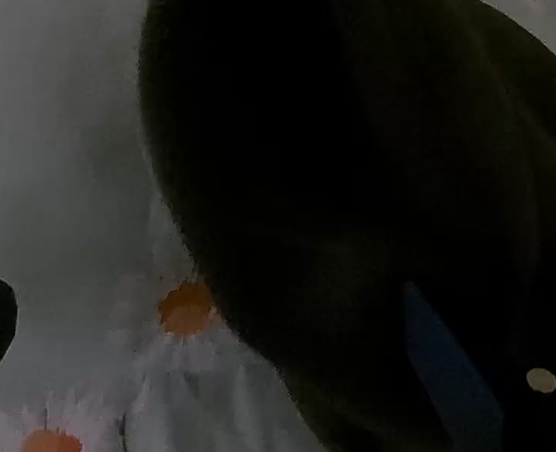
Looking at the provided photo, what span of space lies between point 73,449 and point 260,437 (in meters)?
0.063

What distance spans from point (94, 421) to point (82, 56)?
0.410 ft

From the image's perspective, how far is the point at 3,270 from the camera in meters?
0.123

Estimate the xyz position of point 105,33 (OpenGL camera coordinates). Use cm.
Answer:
(-6.1, 6.8, -14.6)

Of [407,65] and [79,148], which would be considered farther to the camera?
[79,148]

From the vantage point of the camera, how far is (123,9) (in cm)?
15.0

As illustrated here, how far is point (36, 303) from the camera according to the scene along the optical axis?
12.7 centimetres

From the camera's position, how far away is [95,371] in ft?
0.447

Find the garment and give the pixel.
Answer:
(366, 145)

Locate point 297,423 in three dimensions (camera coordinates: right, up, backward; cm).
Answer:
(0.9, -7.1, -15.5)

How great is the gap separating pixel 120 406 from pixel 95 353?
0.020m

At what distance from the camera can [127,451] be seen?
13.4 cm

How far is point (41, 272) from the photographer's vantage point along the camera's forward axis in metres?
0.128

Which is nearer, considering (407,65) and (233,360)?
(407,65)

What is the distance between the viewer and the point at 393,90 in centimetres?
9.9

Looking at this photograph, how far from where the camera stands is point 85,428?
0.130m

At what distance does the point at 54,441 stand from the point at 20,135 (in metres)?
0.101
